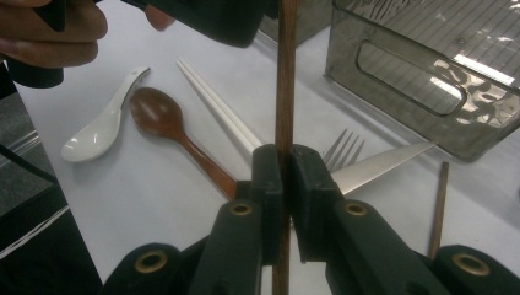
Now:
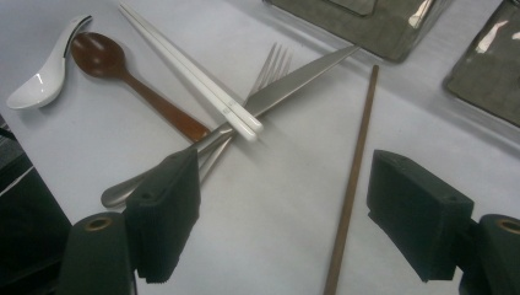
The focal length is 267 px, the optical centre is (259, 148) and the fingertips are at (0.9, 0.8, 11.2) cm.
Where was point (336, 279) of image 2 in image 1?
out of view
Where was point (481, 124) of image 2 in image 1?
out of view
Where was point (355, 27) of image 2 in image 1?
[427, 122]
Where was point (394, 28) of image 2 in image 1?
[471, 131]
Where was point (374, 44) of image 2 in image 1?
[446, 141]
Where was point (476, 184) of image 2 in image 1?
out of view
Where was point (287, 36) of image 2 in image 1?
[350, 116]
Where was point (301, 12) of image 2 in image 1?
[366, 95]
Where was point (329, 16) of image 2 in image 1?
[398, 106]
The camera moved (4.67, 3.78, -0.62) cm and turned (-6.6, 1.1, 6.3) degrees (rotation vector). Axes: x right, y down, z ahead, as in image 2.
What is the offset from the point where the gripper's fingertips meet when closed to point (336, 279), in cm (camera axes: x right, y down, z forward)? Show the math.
In image 1: out of view, so can't triangulate
Depth by eye ~ 16.3 cm
Right of the camera = (x - centre x) * depth / focal length = (336 - 259) * 16.3 / 267 = 4.7 cm
Down from the camera = (y - centre y) * depth / focal length = (279 - 148) * 16.3 / 267 = 8.0 cm
Offset = (right, down, depth) - fingertips = (4.7, 8.0, 16.3) - (0.9, 0.8, 11.2) = (3.8, 7.2, 5.1) cm
Between the fingers? no
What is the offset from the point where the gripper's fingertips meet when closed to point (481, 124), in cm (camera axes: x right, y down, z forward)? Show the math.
In image 1: out of view, so can't triangulate
Depth by eye ~ 18.7 cm
Right of the camera ~ 15.7 cm
Down from the camera ~ -1.7 cm
Offset = (right, down, depth) - fingertips = (15.7, -1.7, 18.7) - (0.9, 0.8, 11.2) = (14.8, -2.5, 7.5) cm
Between the fingers? no
